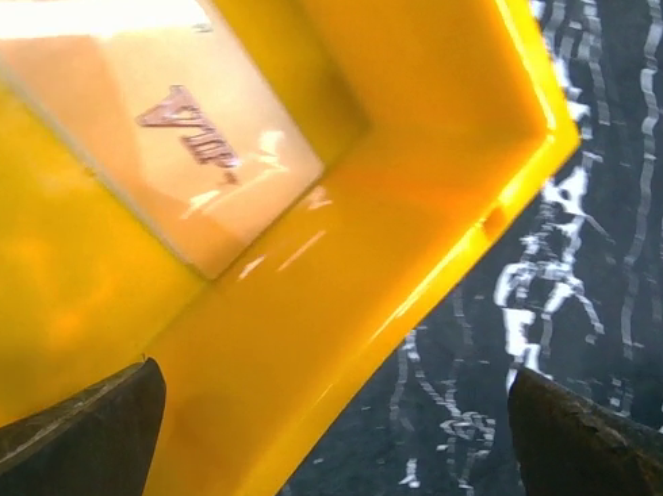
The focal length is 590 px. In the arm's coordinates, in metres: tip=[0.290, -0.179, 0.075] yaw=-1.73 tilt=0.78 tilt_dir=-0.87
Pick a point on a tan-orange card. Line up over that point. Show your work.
Tan-orange card: at (112, 46)
Where the gripper would land: (239, 311)
Error right in the picture ≈ -0.033 m
Error up in the picture ≈ 0.080 m
Picture right, in the arm's axes = (cos(yaw), sin(yaw)) = (cos(-1.73), sin(-1.73)) = (-0.159, -0.987)
Picture up, in the arm's axes = (-sin(yaw), cos(yaw)) = (0.987, -0.159)
Move = error right · picture right + error up · picture up = -0.033 · (-0.159, -0.987) + 0.080 · (0.987, -0.159) = (0.084, 0.020) m
New position = tip + move = (0.290, -0.179) + (0.084, 0.020) = (0.374, -0.159) m
Length of the move = √(0.084² + 0.020²) = 0.086 m
Lined up to begin with (within 0.02 m)? 0.086 ≥ 0.02, so no
